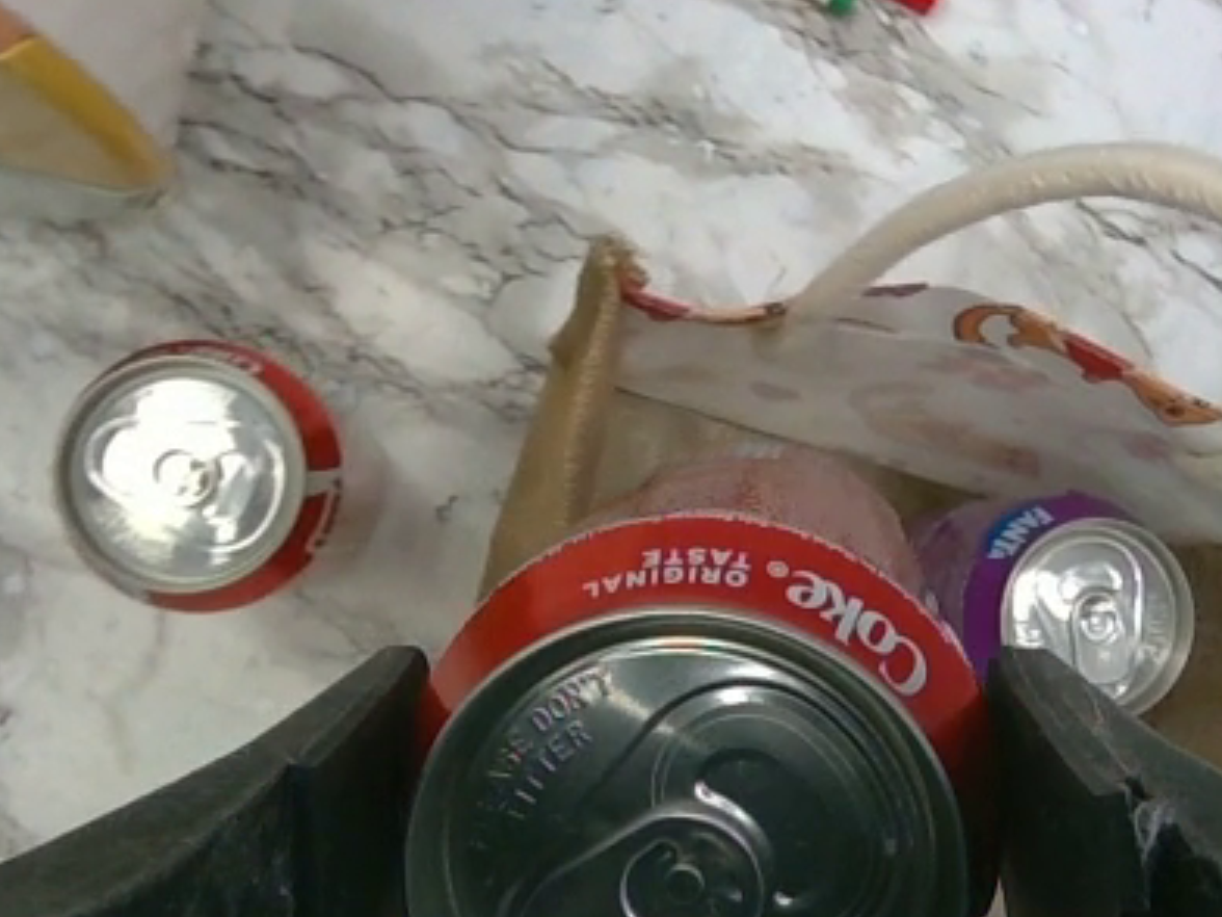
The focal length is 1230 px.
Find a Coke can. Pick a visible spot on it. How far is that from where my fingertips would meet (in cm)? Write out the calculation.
Where the fingertips would meet: pixel (713, 665), depth ≈ 14.9 cm
Coke can: pixel (197, 447), depth ≈ 27.7 cm
Ahead = object depth - fingertip depth = 27.7 - 14.9 = 12.8 cm
Right of the fingertips ≈ -12.3 cm
Down from the fingertips ≈ -3.3 cm
Distance = √(ahead² + right² + down²) = √(12.8² + (-12.3)² + (-3.3)²) = 18.1 cm
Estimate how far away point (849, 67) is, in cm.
42.5
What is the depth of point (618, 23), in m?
0.41
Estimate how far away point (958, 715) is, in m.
0.13
